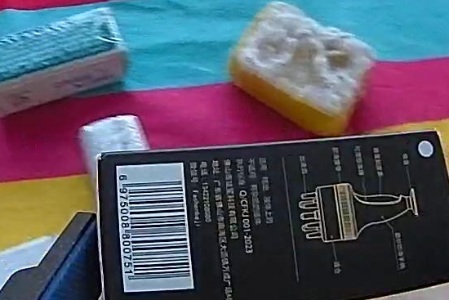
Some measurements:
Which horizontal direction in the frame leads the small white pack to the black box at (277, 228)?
right

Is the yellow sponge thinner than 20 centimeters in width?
yes

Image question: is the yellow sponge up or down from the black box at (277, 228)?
up

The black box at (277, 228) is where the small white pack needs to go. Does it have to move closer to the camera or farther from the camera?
closer

